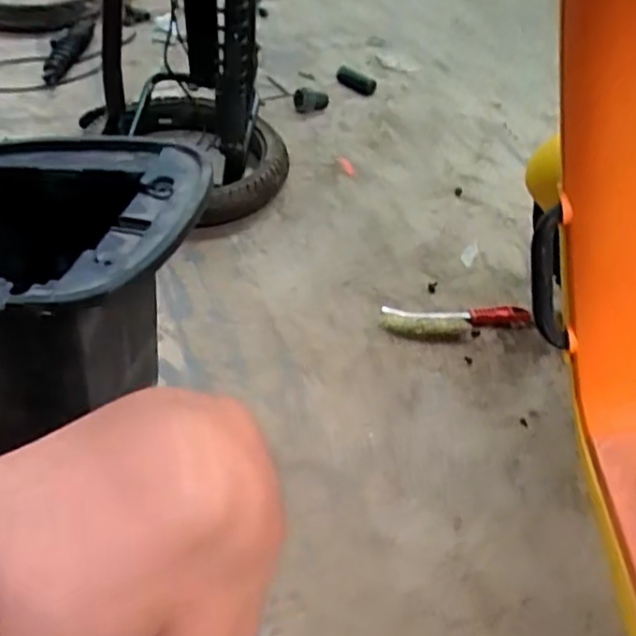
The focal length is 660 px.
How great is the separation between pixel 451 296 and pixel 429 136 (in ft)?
1.463

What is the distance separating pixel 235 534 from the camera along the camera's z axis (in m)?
0.332

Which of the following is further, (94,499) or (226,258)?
(226,258)

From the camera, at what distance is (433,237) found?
1112 mm

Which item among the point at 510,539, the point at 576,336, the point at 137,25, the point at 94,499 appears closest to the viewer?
the point at 94,499

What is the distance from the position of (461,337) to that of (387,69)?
2.597 ft

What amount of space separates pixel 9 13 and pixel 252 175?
536 millimetres

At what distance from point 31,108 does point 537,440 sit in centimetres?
96.2

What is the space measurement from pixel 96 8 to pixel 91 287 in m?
0.950

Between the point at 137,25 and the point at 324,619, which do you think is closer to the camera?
the point at 324,619

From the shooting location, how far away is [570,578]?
0.714m

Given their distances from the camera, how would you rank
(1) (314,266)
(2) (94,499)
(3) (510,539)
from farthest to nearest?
(1) (314,266), (3) (510,539), (2) (94,499)

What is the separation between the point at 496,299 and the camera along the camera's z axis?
102.7 cm

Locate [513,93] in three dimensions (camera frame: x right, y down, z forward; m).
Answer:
(0.467, -0.534, 1.580)

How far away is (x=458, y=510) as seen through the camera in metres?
0.769

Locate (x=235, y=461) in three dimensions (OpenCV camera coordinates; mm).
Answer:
(-41, 71, 328)

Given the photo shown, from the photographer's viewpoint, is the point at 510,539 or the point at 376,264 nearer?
the point at 510,539

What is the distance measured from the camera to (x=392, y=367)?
2.991 ft

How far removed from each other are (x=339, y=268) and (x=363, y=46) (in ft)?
2.485

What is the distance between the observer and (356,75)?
1.358 meters

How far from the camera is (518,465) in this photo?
819 millimetres

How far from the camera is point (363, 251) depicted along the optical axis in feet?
3.492

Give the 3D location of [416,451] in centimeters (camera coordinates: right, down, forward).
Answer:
(12.3, 16.6, 82.6)
